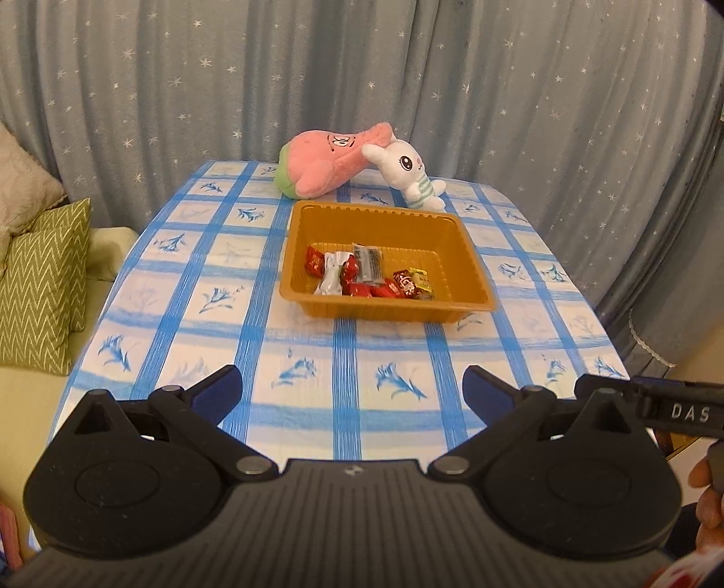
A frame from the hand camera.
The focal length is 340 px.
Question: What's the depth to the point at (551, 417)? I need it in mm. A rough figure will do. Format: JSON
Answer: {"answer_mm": 78}

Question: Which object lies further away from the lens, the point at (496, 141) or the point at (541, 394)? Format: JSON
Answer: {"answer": "point at (496, 141)"}

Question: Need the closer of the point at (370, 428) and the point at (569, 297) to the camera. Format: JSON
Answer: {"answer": "point at (370, 428)"}

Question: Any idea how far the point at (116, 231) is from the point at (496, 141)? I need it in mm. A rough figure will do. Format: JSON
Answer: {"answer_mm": 1117}

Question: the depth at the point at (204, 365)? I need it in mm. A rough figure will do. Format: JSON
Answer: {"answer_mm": 356}

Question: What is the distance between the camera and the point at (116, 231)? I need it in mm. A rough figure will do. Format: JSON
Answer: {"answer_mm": 796}

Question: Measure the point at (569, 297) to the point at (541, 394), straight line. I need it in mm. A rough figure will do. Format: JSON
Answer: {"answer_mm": 561}

